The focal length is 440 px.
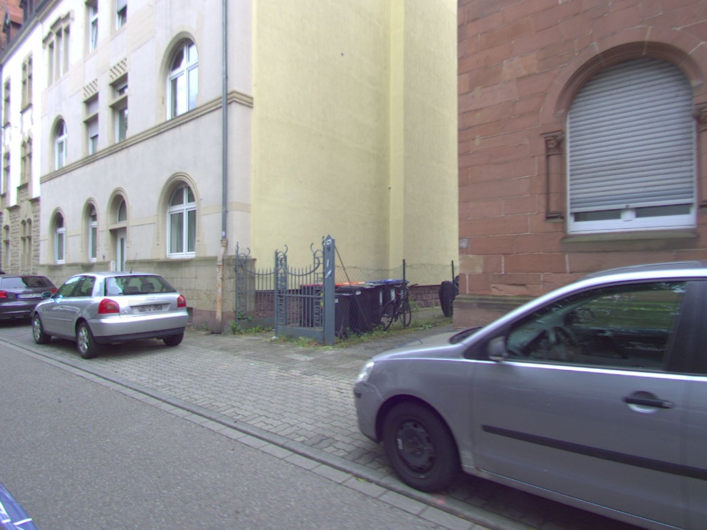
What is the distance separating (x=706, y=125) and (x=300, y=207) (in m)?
8.26

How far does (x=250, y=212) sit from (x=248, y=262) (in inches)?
44.7

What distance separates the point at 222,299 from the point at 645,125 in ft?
27.0

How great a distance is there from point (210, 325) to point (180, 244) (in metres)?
3.36

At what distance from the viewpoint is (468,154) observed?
254 inches

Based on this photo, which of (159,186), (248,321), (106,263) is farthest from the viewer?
(106,263)

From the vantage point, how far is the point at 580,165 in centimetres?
577

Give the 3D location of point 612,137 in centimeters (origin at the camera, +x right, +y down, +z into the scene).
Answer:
(317, -152, 553)

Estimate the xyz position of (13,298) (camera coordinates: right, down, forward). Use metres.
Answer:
(-9.00, 0.86, 11.37)

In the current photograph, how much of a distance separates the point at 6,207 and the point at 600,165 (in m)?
26.2

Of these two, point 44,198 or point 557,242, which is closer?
point 557,242

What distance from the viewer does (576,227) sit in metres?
5.78

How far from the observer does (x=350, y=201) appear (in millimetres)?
12943

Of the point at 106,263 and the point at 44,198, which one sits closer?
the point at 106,263

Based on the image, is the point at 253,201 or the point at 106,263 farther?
the point at 106,263

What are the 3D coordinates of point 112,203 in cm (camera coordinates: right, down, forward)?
(-790, -196, 1418)

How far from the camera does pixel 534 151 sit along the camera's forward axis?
5.80 m

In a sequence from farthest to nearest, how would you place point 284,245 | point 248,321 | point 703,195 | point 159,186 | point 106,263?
point 106,263
point 159,186
point 284,245
point 248,321
point 703,195

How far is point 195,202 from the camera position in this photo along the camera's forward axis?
11348mm

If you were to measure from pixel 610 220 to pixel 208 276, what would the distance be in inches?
324

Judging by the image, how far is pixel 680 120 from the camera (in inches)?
201

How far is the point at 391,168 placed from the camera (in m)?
14.5

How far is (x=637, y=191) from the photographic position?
5357 millimetres
